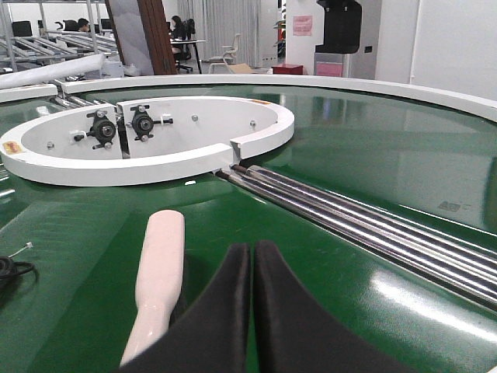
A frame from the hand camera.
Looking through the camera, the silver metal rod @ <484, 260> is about 417 mm away.
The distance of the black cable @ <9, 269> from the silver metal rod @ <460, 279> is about 458 mm.
